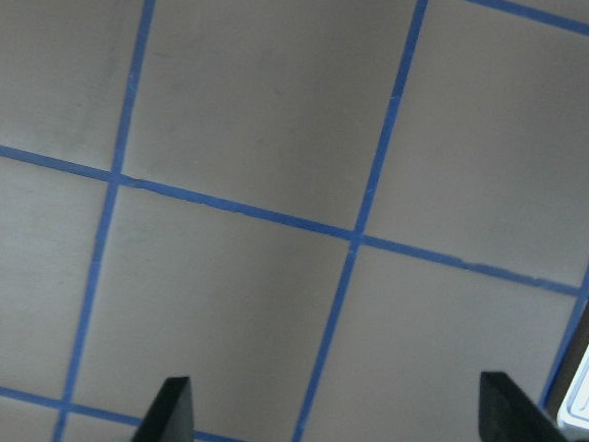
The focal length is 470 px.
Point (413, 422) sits 49.7 cm from the camera.
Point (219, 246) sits 46.0 cm from the camera.
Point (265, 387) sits 48.6 cm from the camera.
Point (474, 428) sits 49.9 cm from the camera.
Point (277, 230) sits 45.9 cm from the camera.
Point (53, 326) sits 47.1 cm from the camera.
